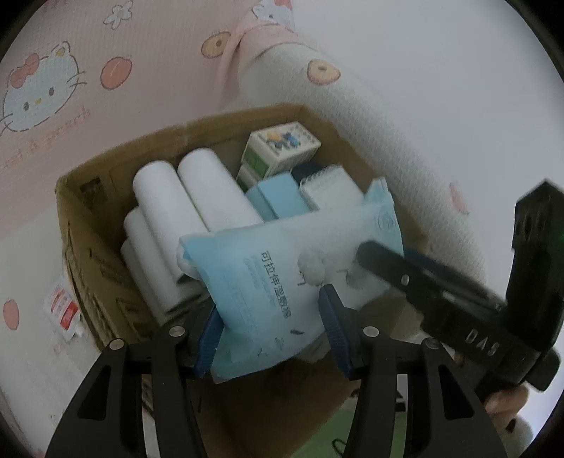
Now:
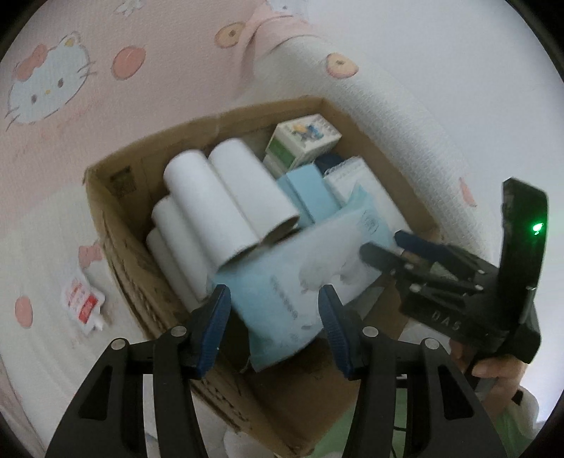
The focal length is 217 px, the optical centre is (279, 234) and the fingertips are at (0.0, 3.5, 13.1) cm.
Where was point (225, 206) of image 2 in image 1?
[186, 217]
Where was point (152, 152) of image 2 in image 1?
[120, 163]
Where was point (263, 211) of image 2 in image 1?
[227, 221]
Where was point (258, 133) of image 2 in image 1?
[231, 143]
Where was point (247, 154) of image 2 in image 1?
[215, 163]
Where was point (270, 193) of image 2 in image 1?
[236, 203]
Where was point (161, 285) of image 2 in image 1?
[129, 296]
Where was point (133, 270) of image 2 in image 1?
[91, 278]
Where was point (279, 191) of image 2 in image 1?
[245, 201]
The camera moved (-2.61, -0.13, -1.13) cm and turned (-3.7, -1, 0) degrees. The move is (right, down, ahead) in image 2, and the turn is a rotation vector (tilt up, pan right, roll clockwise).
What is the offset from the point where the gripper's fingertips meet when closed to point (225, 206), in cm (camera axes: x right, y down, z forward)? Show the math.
In image 1: (186, 217)
Lens distortion: too large to triangulate
Depth ≈ 17.2 cm
Right of the camera = (x − centre x) × depth / focal length = (225 − 279) × 17.2 / 217 = -4.3 cm
Down from the camera = (y − centre y) × depth / focal length = (206 − 234) × 17.2 / 217 = -2.2 cm
Offset = (right, down, depth) − fingertips = (-4.3, -2.2, 17.2) − (0.0, 3.5, 13.1) = (-4.3, -5.7, 4.1) cm
Would closing now pinch that exact spot? no
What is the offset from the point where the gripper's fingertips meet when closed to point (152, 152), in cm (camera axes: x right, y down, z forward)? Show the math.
In image 1: (120, 163)
Lens distortion: too large to triangulate
Depth ≈ 14.8 cm
Right of the camera ≈ -10.5 cm
Down from the camera ≈ -6.8 cm
Offset = (right, down, depth) − fingertips = (-10.5, -6.8, 14.8) − (0.0, 3.5, 13.1) = (-10.5, -10.3, 1.7) cm
Would closing now pinch that exact spot? no
